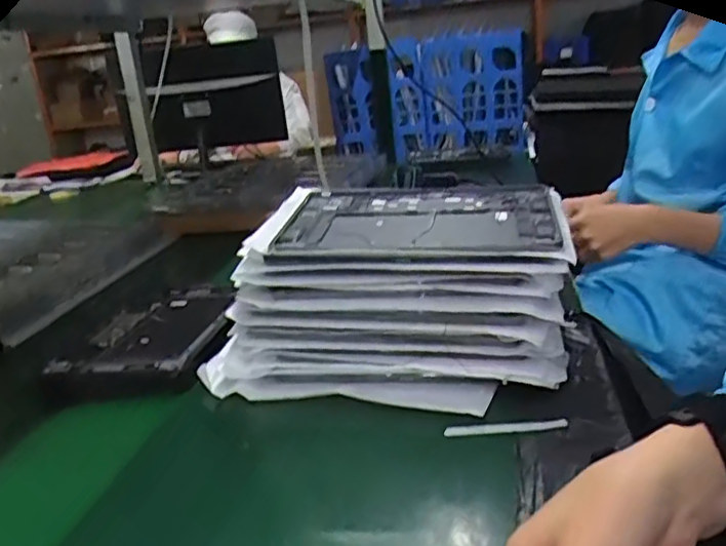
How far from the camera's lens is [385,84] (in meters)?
1.708

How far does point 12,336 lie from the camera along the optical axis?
820 mm

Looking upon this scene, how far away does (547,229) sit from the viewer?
56.5cm

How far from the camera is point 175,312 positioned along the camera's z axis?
81.3 centimetres

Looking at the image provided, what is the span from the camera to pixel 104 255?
101.7cm

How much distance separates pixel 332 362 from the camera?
607mm

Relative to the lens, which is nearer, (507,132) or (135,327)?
(135,327)

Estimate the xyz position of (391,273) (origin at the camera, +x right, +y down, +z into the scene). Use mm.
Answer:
(24, 0, 563)

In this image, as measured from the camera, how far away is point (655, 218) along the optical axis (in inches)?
41.11

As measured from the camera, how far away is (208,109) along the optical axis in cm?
190.3

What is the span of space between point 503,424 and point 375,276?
0.160m

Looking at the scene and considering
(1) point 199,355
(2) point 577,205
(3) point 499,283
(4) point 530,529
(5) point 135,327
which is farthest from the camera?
(2) point 577,205

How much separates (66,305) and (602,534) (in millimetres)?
799

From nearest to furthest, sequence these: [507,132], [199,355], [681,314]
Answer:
[199,355]
[681,314]
[507,132]

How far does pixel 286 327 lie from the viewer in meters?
0.605

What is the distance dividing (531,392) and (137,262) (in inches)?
26.76

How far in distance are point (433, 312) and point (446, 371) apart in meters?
0.054

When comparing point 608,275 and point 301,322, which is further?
point 608,275

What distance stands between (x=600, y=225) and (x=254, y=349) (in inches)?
25.05

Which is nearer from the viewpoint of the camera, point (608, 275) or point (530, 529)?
point (530, 529)

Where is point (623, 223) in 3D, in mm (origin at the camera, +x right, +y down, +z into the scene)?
(414, -79, 1052)

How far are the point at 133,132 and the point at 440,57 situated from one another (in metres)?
0.885

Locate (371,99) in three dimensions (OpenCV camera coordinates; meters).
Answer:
(0.023, -0.455, 1.737)
